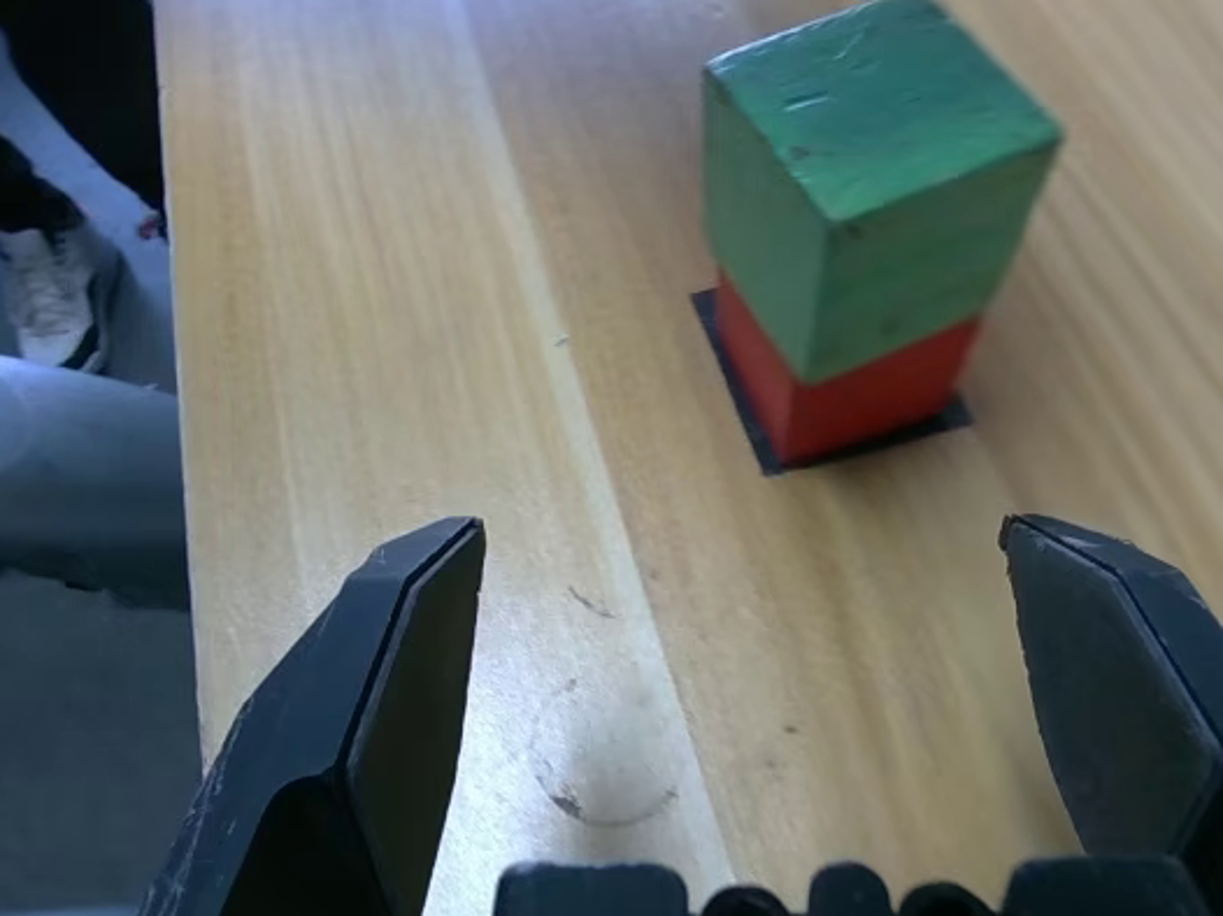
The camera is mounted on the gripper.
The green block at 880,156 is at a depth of 5 inches.
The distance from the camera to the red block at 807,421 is 7 inches.
